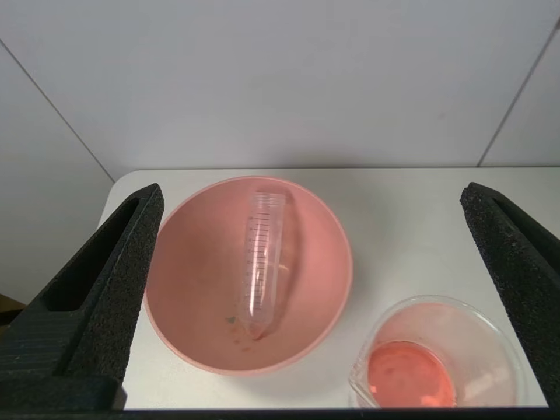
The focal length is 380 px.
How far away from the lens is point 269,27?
0.864 ft

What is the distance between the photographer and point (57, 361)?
0.205ft

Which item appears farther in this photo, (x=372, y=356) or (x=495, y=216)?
(x=372, y=356)

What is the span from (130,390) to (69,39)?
27.9 cm

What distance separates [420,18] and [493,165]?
0.20 meters

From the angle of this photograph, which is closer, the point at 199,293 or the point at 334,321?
the point at 334,321

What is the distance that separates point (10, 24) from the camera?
0.883ft

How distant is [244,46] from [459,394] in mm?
303

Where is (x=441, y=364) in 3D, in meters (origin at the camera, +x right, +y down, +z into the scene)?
(0.126, 0.120, 0.291)

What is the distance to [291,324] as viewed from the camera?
304 mm

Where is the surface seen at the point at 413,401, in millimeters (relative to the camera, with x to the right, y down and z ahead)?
(101, 144, 281)

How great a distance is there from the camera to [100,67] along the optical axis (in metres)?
0.30

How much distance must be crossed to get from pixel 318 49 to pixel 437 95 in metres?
0.11

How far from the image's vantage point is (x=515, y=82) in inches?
11.42

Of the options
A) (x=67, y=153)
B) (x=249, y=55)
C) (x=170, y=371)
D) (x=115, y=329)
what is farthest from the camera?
(x=67, y=153)

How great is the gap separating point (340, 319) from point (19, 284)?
71.0 centimetres

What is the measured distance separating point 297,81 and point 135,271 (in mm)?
245

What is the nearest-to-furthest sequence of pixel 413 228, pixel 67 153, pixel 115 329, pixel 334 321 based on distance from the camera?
1. pixel 115 329
2. pixel 334 321
3. pixel 413 228
4. pixel 67 153

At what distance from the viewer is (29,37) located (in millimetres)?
278

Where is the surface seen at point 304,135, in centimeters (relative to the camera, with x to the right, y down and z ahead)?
(2.3, -7.1, 35.7)

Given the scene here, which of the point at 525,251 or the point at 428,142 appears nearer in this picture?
the point at 525,251

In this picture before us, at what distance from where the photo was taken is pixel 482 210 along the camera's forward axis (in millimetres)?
106

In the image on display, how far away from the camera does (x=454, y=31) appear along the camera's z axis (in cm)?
25.7
